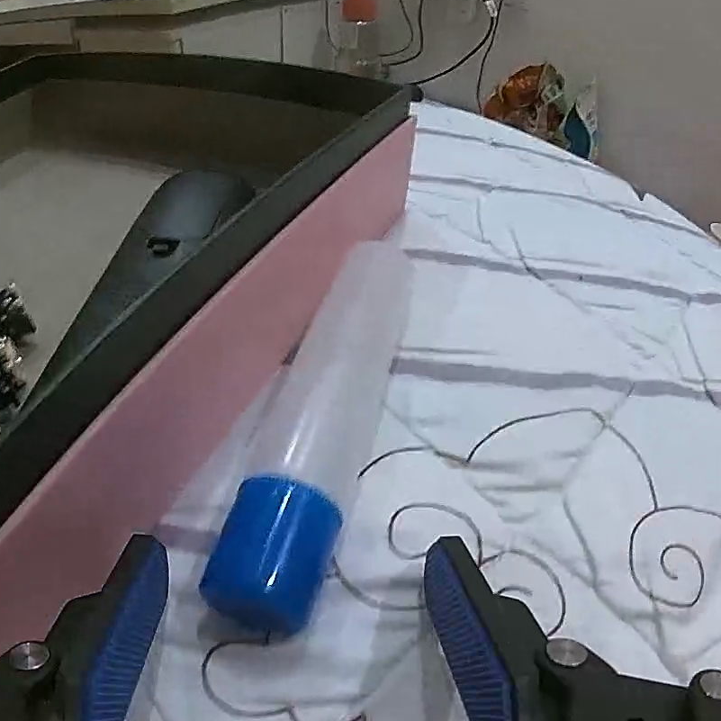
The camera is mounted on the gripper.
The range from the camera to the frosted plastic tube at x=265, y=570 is 10.4 centimeters.
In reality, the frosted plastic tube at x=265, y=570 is 2.7 centimeters wide.
